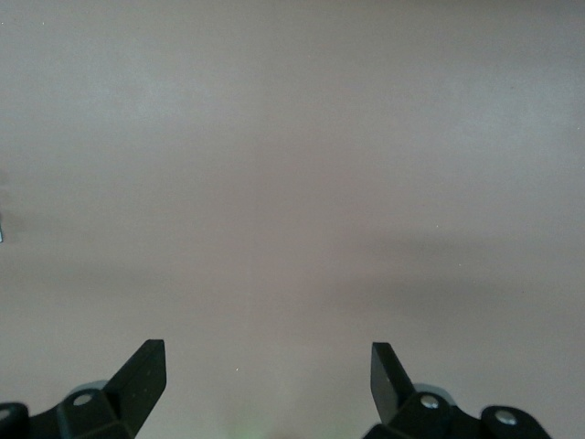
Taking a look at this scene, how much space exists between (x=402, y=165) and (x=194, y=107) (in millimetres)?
338

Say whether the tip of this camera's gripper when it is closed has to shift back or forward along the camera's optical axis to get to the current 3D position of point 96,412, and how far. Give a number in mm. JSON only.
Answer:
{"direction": "back", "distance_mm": 63}

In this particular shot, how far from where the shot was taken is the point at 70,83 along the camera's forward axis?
1.743 ft

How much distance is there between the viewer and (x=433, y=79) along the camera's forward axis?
1.766 feet

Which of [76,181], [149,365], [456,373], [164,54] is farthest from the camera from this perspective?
[456,373]

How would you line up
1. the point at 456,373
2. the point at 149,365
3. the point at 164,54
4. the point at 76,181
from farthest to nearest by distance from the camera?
the point at 456,373 → the point at 76,181 → the point at 164,54 → the point at 149,365

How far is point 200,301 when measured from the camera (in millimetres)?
604

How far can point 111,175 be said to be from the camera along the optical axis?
55.9 centimetres

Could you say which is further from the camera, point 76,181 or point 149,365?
point 76,181

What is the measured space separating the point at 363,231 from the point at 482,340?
0.298 metres

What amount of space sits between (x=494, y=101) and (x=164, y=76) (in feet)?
1.675

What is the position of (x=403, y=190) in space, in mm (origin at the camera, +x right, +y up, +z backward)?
(176, 49, -572)

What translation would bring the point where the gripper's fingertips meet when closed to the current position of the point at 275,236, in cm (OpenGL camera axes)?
(-2.1, 3.4, -41.9)

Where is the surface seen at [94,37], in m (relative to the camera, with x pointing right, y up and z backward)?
(-0.297, 0.271, -0.519)

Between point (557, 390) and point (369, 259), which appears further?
point (557, 390)

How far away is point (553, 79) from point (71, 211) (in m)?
0.790

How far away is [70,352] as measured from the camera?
620mm

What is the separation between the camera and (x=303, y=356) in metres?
0.628

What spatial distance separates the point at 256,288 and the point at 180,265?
133 millimetres

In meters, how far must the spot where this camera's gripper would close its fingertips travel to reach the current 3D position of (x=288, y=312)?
0.458

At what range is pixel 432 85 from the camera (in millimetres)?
540

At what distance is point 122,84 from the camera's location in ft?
1.748

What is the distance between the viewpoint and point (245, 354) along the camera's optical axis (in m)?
0.626

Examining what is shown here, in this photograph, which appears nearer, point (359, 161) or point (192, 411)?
point (359, 161)

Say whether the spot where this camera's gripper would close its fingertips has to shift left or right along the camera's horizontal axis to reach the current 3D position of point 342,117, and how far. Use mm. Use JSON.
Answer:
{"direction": "right", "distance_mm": 84}

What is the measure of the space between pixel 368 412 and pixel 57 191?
2.175ft

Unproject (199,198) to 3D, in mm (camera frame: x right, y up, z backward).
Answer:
(-153, 35, -569)
